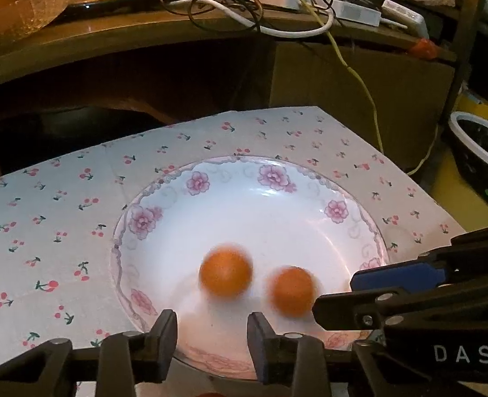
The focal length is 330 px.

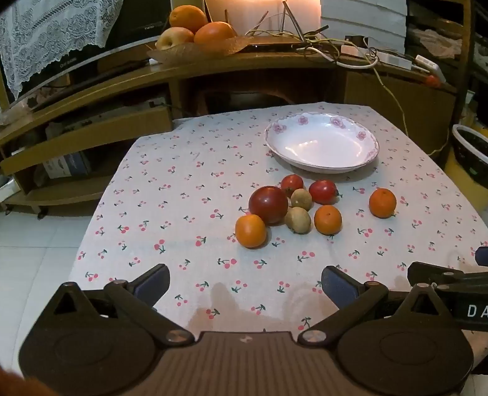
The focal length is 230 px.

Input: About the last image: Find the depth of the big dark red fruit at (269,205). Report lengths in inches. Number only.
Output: 9.4
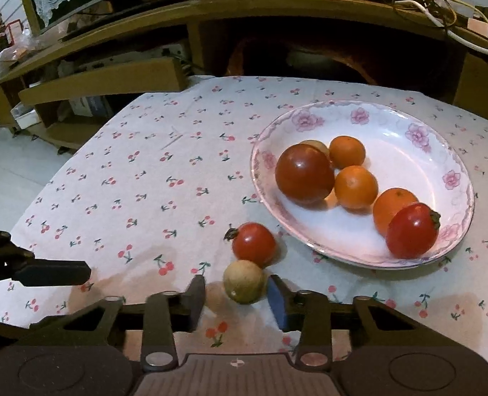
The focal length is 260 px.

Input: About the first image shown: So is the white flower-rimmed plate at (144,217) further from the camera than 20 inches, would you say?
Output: No.
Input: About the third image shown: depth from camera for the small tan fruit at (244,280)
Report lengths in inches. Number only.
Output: 5.8
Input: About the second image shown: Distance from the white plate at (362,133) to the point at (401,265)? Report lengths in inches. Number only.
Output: 9.3
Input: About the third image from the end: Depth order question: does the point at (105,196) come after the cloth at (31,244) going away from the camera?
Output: Yes.
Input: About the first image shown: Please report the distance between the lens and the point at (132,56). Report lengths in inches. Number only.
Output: 15.9
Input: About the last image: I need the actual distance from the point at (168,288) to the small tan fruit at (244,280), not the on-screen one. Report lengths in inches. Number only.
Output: 2.3
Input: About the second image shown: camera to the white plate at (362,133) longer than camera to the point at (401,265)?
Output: Yes.
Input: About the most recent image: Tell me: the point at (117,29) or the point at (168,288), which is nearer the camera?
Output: point at (168,288)
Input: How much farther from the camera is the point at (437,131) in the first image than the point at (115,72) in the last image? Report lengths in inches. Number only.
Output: 8.7
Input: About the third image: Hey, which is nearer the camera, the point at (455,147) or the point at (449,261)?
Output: point at (449,261)
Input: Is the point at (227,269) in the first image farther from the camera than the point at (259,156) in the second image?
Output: No.
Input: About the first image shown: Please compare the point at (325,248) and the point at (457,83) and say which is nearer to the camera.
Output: point at (325,248)
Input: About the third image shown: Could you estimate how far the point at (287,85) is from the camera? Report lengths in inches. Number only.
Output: 13.5
